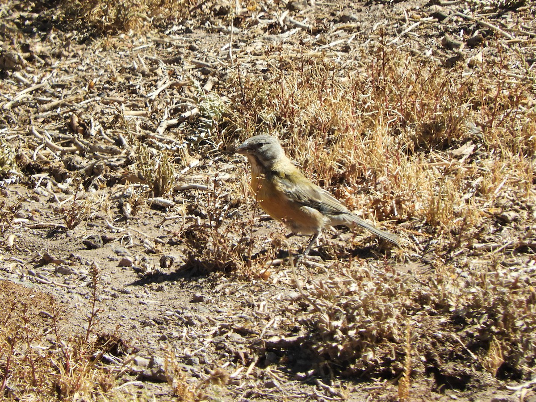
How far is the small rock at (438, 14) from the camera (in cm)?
924.2
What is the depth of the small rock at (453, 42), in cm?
848.4
